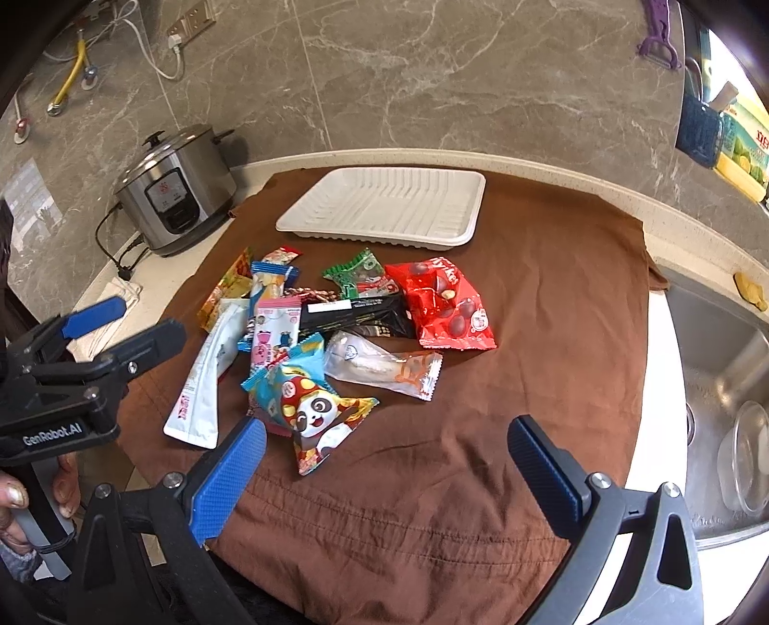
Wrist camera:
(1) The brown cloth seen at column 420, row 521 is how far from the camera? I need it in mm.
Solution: 176 mm.
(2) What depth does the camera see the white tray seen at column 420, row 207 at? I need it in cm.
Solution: 40.7 cm.
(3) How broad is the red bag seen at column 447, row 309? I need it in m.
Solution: 0.063 m.
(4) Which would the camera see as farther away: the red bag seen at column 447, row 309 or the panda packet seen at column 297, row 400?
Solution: The red bag.
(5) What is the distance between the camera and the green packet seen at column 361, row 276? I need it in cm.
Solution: 33.1 cm.
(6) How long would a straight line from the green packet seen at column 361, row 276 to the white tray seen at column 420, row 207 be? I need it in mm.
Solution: 163 mm.
